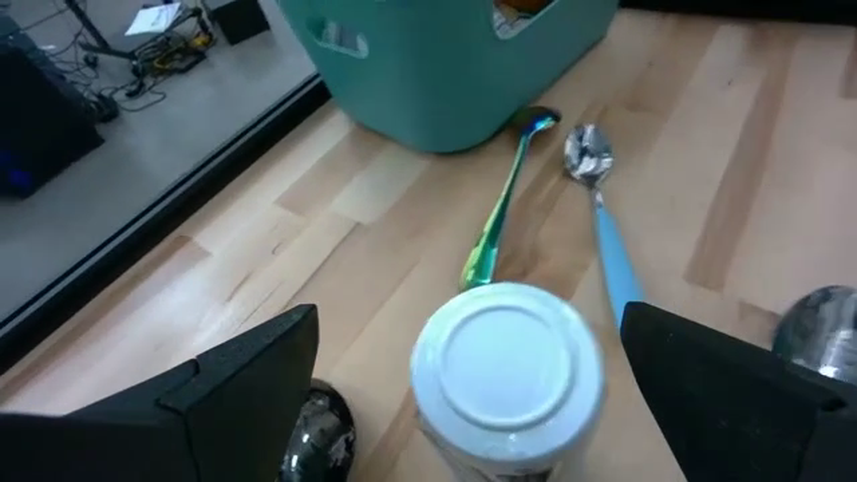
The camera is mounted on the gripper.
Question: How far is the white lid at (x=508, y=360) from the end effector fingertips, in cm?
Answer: I estimate 1.4 cm.

